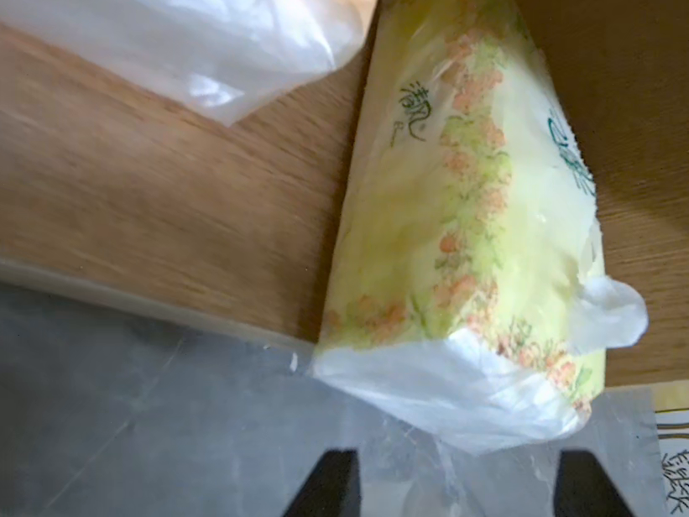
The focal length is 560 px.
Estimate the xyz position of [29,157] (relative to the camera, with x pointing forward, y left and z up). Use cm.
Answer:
(10.5, 5.1, 1.7)

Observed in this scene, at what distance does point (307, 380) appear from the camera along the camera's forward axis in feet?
0.579

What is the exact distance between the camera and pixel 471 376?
0.128 m

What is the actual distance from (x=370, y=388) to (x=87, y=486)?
5.9 centimetres

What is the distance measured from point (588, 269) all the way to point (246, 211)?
92mm

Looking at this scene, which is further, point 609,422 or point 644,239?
point 609,422

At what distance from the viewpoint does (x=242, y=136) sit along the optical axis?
0.141m

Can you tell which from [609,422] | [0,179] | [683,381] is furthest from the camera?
[609,422]

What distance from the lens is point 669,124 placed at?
0.205 metres

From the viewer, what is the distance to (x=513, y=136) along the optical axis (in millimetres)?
135

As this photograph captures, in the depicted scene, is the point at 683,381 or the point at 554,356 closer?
the point at 554,356

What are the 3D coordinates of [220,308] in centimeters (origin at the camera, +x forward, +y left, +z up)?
(13.0, 2.5, -0.9)

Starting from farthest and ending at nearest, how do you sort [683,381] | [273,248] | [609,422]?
[609,422] → [683,381] → [273,248]

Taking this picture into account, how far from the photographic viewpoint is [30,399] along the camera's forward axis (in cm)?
12.2

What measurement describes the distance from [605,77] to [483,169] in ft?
0.458

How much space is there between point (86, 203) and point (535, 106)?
4.33 inches

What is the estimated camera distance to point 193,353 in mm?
149

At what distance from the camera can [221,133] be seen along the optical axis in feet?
0.447

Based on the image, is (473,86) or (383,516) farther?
(383,516)

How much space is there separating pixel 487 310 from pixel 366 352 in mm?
28

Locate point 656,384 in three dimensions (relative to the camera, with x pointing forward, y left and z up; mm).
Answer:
(191, -111, -42)

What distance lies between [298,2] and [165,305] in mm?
61

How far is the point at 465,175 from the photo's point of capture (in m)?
0.130
